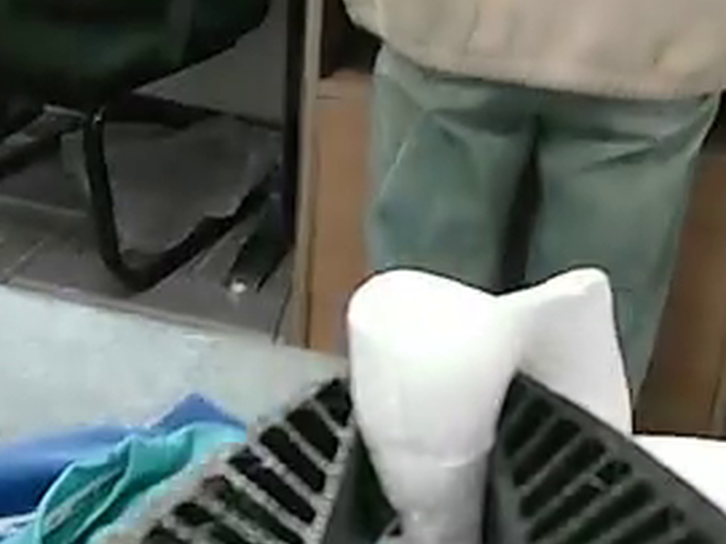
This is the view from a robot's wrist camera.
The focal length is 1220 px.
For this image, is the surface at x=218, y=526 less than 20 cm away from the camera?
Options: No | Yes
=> Yes
